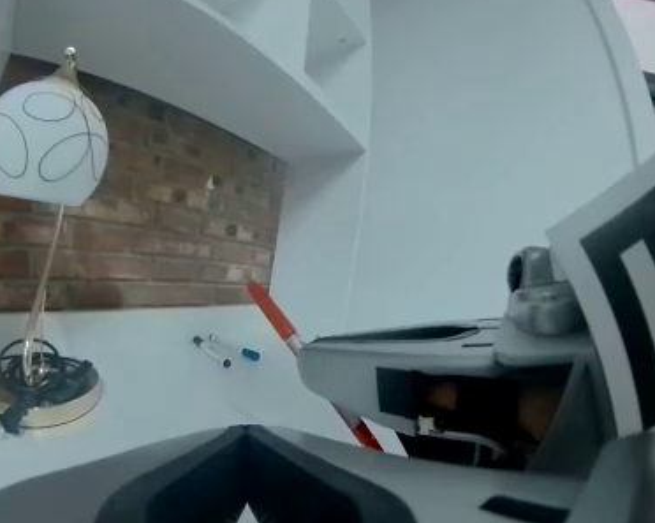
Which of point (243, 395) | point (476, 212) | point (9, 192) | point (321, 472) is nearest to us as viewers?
point (321, 472)

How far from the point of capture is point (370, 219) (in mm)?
653

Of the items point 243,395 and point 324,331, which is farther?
point 324,331

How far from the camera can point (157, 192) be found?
0.492 metres

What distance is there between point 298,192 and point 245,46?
441 millimetres

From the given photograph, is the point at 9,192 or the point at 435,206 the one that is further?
the point at 435,206

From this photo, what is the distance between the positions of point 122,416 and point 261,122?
1.952 ft

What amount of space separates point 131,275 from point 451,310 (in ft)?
2.225

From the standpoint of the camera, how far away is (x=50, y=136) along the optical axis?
0.127 m

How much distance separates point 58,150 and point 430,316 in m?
0.650

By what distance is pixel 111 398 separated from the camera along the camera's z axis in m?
0.236

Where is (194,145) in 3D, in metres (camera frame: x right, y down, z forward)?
(-0.297, -0.288, 0.560)

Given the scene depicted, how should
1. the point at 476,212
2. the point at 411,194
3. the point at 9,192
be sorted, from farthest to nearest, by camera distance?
1. the point at 411,194
2. the point at 476,212
3. the point at 9,192

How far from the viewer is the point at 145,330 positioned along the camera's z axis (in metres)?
0.418

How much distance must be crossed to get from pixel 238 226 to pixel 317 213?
0.219m

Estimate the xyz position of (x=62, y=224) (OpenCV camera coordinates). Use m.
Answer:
(-0.460, -0.085, 0.323)

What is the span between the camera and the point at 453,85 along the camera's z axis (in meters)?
0.587

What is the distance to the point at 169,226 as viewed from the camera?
20.72 inches

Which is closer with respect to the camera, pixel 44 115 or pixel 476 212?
pixel 44 115

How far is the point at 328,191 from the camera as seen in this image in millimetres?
700

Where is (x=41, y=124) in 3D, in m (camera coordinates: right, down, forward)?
(-0.207, -0.121, 0.120)

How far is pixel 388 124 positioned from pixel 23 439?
0.855 metres

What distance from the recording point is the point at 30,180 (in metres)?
0.124
